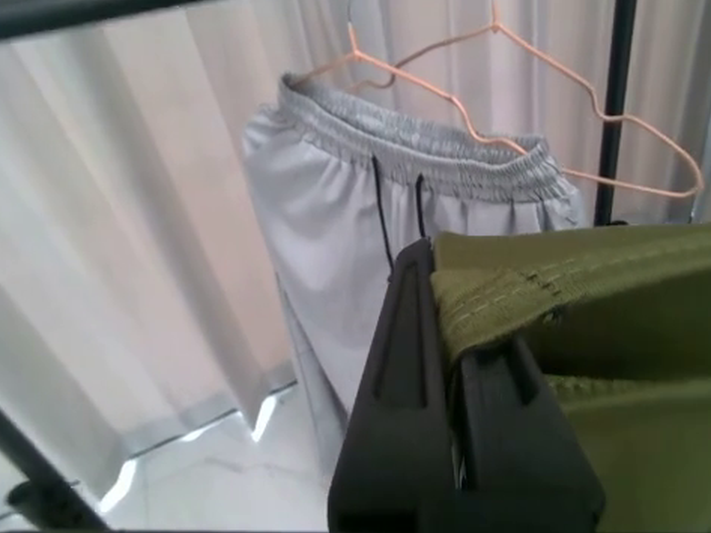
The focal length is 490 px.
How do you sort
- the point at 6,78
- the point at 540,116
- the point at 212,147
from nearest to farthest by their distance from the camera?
1. the point at 6,78
2. the point at 212,147
3. the point at 540,116

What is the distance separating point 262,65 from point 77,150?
1.319 ft

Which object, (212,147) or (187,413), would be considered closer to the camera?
(212,147)

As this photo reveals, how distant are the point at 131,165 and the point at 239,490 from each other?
83.3 centimetres

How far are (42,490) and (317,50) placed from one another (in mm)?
1004

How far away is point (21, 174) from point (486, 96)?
41.86 inches

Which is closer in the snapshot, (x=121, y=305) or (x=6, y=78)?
(x=6, y=78)

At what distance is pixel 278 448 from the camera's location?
134.8 cm

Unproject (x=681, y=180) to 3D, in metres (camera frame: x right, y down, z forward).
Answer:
(1.154, -0.304, 1.634)

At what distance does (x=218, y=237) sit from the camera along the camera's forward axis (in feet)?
3.920

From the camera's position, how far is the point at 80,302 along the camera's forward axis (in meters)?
1.144

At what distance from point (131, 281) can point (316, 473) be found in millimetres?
654

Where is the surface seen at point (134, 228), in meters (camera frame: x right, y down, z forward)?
(-0.474, -0.081, 1.091)

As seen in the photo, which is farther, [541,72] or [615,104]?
[541,72]

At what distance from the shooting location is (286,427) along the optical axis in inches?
55.05

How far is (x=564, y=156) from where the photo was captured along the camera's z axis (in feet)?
4.673

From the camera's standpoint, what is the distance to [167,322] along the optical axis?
1.242 metres

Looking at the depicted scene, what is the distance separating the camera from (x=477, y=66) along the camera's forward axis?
47.83 inches

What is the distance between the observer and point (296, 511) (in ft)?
3.907

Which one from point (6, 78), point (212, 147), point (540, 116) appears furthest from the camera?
point (540, 116)

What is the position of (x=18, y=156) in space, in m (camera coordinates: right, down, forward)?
(-0.634, -0.208, 0.966)

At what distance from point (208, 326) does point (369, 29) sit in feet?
2.603

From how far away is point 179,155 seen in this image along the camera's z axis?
1071mm
